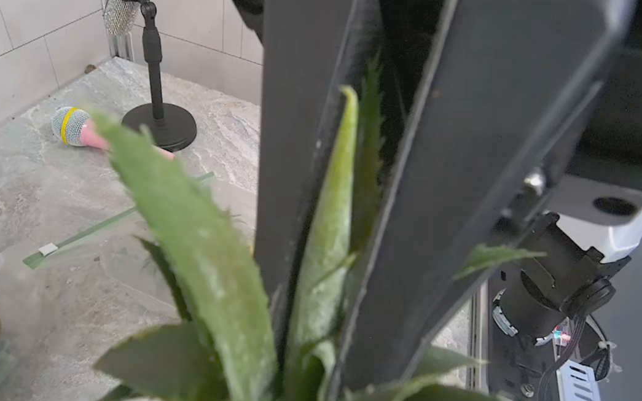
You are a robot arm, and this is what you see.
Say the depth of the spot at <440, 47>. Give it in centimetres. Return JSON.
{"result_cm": 7}
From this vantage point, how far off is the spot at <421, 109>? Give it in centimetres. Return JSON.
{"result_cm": 7}
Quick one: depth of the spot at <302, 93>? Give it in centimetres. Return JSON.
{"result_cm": 7}
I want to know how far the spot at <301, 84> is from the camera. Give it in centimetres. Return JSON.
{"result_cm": 7}
